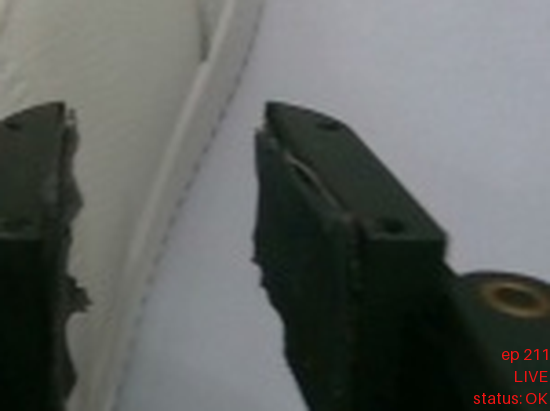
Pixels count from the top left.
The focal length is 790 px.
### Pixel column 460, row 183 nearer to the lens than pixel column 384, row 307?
No

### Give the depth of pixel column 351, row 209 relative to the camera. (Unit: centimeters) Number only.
8.4

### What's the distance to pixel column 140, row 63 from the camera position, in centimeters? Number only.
15.8

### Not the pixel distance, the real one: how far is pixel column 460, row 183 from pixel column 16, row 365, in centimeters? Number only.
14.4

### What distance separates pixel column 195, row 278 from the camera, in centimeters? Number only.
19.1

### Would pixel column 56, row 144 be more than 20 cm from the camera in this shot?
No

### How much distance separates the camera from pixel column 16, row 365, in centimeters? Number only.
7.5

